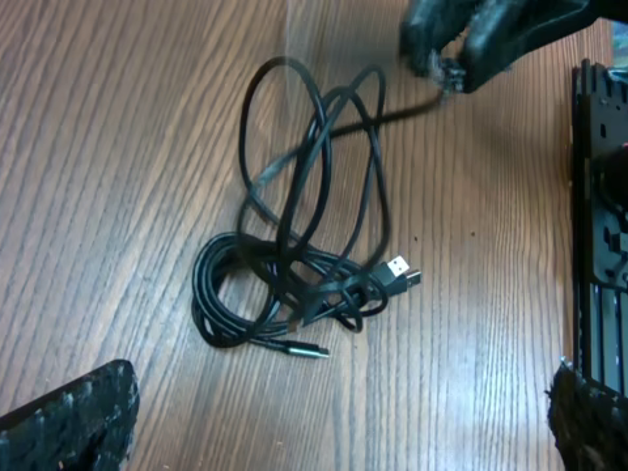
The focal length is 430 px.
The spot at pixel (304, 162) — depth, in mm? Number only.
339

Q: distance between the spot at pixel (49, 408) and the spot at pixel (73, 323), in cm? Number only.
23.3

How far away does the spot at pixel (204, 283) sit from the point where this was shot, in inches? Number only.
11.7

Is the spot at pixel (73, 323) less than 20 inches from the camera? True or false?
true

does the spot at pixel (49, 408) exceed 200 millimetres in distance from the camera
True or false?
false

